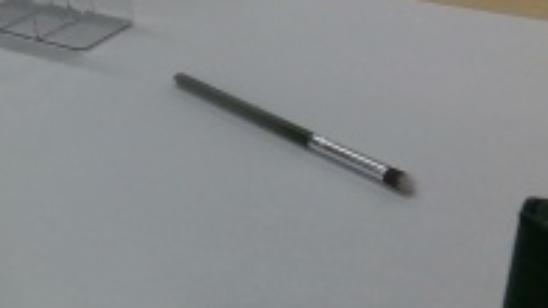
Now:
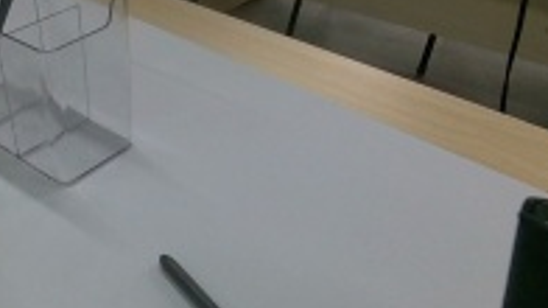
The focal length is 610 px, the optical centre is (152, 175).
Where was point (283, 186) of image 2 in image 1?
[267, 31]
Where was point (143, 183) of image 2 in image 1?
[149, 43]
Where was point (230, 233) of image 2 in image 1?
[229, 61]
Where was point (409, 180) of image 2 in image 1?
[370, 17]
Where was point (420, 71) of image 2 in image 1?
hidden
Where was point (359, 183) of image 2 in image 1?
[329, 23]
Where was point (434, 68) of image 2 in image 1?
hidden
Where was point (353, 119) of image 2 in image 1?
out of view
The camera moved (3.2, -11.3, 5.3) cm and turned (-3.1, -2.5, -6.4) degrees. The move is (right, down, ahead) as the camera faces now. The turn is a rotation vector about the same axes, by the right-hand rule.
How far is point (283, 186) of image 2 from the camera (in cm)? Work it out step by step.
In image 1: (267, 31)
Lens distortion: small
Corrected for the turn = (267, 31) rotated by (3.1, 2.5, 6.4) degrees = (314, 10)
Shift in y = 10 − 186 = -176 px
Pixels from centre = 10 − 175 = -165 px
Depth = (focal length × move down − pixels from centre × move ahead) / shift = (610 × (-11.3) − (-165) × 5.3) / (-176) = (-6893 − (-874.5)) / (-176) = -6018.5 / (-176) = 34.2 cm
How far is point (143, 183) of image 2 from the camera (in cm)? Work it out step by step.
In image 1: (149, 43)
Lens distortion: small
Corrected for the turn = (149, 43) rotated by (3.1, 2.5, 6.4) degrees = (193, 10)
Shift in y = 10 − 183 = -173 px
Pixels from centre = 10 − 175 = -165 px
Depth = (focal length × move down − pixels from centre × move ahead) / shift = (610 × (-11.3) − (-165) × 5.3) / (-173) = (-6893 − (-874.5)) / (-173) = -6018.5 / (-173) = 34.8 cm
